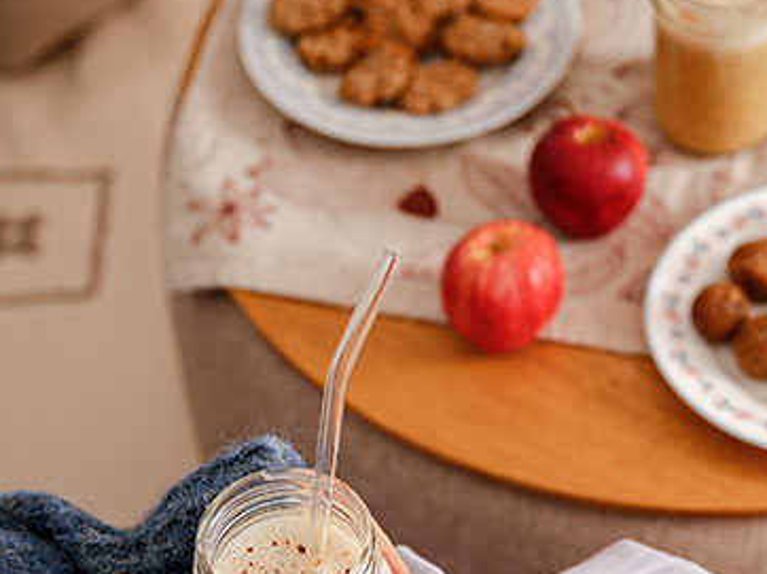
Looking at this photo, is the reusable straw @ 337,395 farther from the camera than the surface at 636,234? Yes or no? no
Looking at this photo, is the surface at 26,564 farther from the camera than the surface at 520,505? Yes or no? no
i need the depth for the surface at 498,479
Measure in m. Tell me briefly. From where the picture was taken, the surface at 498,479 is about 1.32 metres away.
